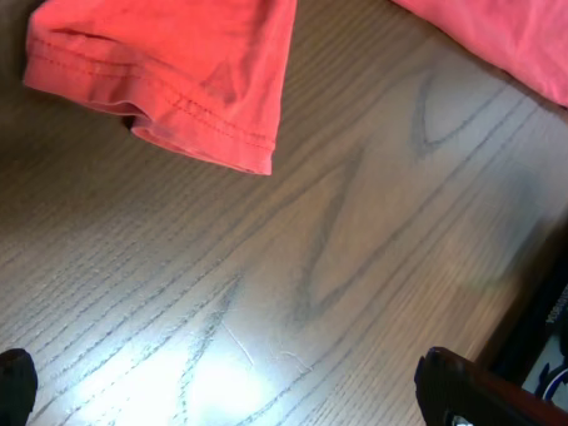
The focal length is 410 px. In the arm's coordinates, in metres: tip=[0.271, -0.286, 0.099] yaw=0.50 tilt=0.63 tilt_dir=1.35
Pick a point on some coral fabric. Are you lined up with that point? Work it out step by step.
Coral fabric: pixel (173, 63)
Spot straight below the gripper: (126, 297)
Gap right in the image: about 0.017 m
Gap up in the image: about 0.109 m
Image right, in the arm's axes = (cos(yaw), sin(yaw)) = (cos(0.50), sin(0.50)) = (0.878, 0.479)
Image up, in the arm's axes = (-sin(yaw), cos(yaw)) = (-0.479, 0.878)
Move = gap right * image right + gap up * image up = 0.017 * (0.878, 0.479) + 0.109 * (-0.479, 0.878) = (-0.037, 0.104) m
Target = tip + move = (0.271, -0.286) + (-0.037, 0.104) = (0.234, -0.182) m
Distance to move = sqrt((-0.037)^2 + 0.104^2) = 0.110 m
Lined up (within 0.02 m)? 0.110 >= 0.02, so no
